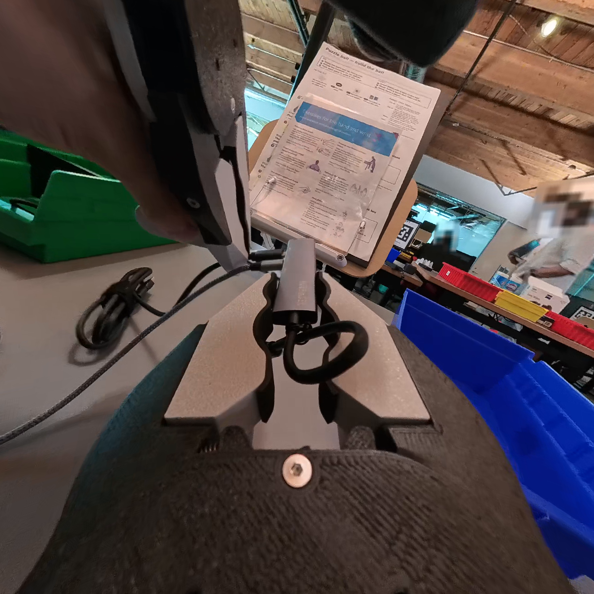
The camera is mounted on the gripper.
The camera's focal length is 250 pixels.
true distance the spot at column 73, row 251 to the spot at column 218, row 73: 12 inches.
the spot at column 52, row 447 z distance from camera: 5 inches.
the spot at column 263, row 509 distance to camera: 2 inches.
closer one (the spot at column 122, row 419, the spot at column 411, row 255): The spot at column 122, row 419.
